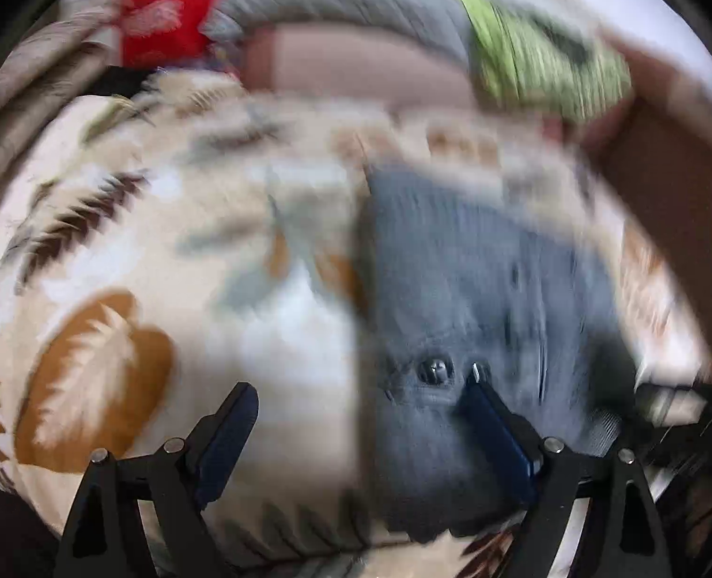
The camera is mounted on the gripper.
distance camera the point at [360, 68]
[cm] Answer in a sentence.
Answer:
Relative to the camera, the point at [360, 68] sits at a depth of 47.2 centimeters.
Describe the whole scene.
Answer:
A piece of grey-blue denim clothing lies on a cream cover printed with brown, orange and grey leaves. Two dark gripper arms reach in from the bottom of the view, one of them over the denim. More fabric items, including a red one, a grey one and a bright green one, are along the back.
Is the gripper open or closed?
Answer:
The gripper is open, with its two jaws wide apart.
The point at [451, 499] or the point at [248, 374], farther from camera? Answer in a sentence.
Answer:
Comparing how far the point at [451, 499] and the point at [248, 374] are from the camera, the farther is the point at [248, 374].
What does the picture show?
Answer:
It shows a two-armed gripper reaching toward a denim garment laid on a leaf-patterned cover, with other fabrics behind it.
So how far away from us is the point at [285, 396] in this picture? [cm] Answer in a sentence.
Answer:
The photo places the point at [285, 396] at a depth of 13.2 centimeters.
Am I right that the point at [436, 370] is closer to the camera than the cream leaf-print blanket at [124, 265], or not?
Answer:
Yes
